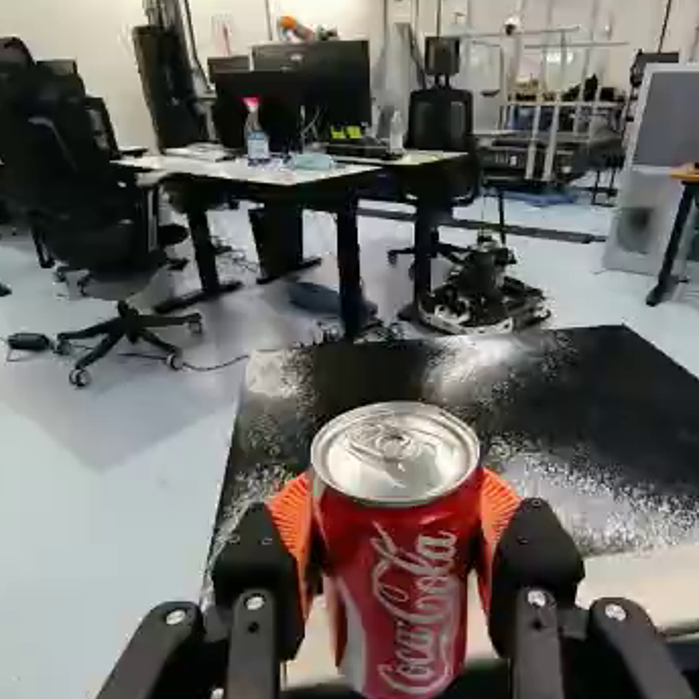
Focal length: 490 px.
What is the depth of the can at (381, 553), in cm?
16.3
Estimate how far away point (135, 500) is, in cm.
147.0
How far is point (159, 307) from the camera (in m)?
2.759
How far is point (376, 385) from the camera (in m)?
0.489
